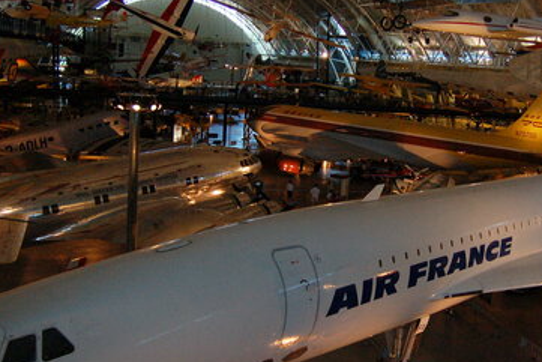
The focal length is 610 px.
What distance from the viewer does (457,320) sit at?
1595 centimetres

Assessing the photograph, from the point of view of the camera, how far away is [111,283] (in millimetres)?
8135

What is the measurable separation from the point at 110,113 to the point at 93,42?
45685 mm

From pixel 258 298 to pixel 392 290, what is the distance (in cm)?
276

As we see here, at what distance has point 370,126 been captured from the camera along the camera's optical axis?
31828mm

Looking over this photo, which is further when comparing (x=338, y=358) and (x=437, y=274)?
(x=338, y=358)

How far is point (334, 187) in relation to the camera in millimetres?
34008

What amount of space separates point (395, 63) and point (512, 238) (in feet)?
150

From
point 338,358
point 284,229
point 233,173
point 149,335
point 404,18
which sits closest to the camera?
point 149,335

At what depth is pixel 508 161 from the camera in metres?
27.7

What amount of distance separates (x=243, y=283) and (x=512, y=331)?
9.63 m

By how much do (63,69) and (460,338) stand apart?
66303mm

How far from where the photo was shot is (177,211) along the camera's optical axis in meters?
20.2

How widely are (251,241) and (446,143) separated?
21.9 metres

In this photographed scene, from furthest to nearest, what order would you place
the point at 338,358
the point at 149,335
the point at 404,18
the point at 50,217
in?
the point at 404,18, the point at 50,217, the point at 338,358, the point at 149,335

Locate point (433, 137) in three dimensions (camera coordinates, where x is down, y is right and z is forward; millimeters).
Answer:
(-2164, 8073, 29629)

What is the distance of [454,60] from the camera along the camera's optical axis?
58.3 meters

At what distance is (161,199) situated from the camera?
2139cm

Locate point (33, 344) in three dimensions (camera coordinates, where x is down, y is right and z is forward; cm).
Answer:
(181, -260, 723)

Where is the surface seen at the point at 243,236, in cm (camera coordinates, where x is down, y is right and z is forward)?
(85, -39, 950)

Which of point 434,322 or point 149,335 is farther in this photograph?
point 434,322

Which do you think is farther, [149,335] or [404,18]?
[404,18]

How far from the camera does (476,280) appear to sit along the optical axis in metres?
11.9
